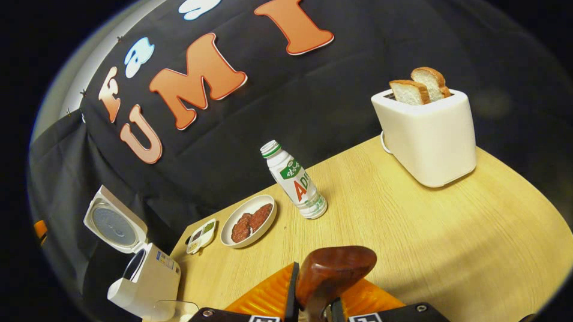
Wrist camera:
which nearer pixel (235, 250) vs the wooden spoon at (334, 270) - the wooden spoon at (334, 270)
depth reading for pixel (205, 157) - 76 cm
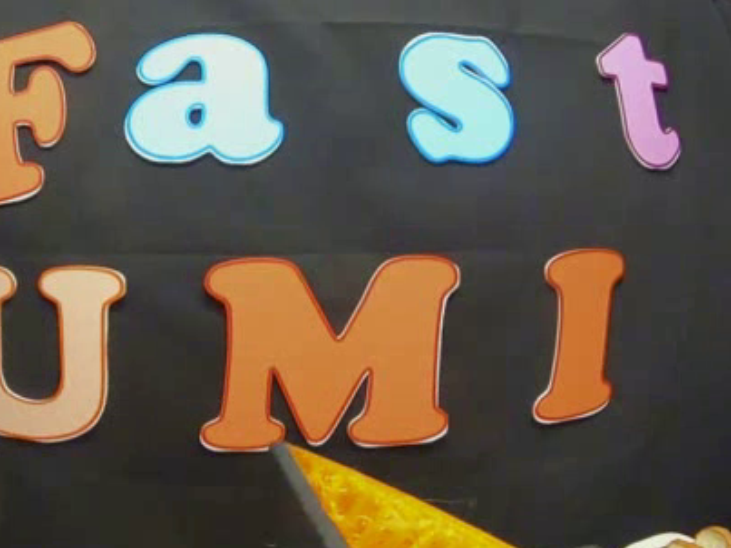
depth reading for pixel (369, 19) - 84 cm
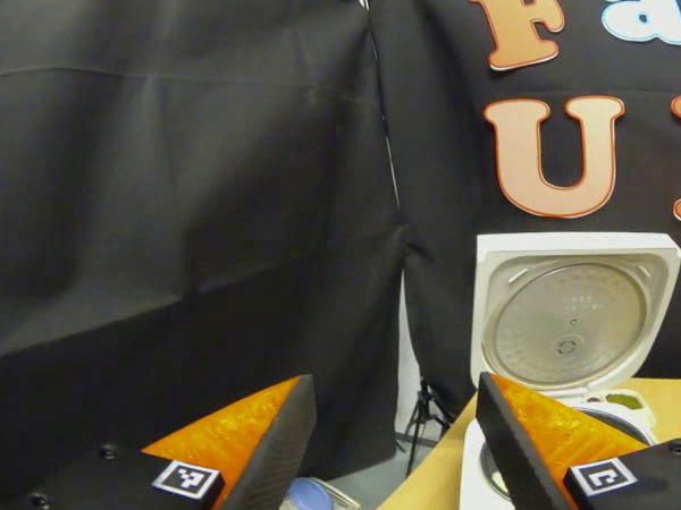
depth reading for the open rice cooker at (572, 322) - 34 cm
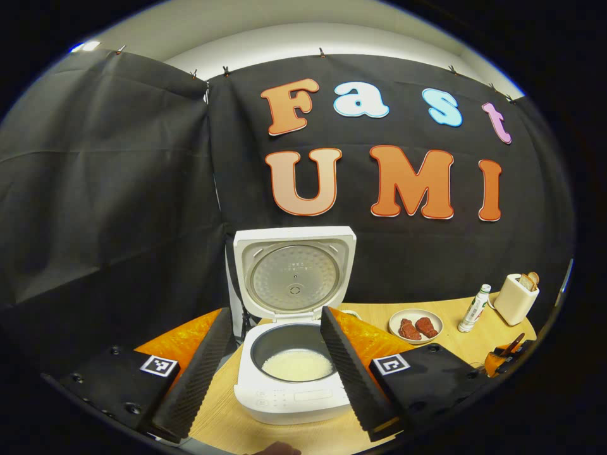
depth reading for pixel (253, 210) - 94 cm
